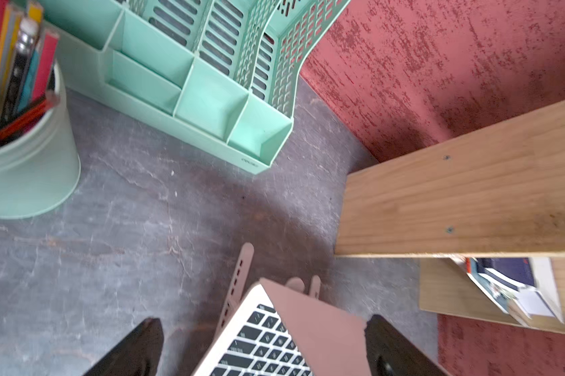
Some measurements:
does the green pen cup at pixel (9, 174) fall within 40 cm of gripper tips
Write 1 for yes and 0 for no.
1
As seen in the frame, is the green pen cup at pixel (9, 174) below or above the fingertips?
above
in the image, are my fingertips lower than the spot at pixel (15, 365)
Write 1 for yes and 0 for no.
0
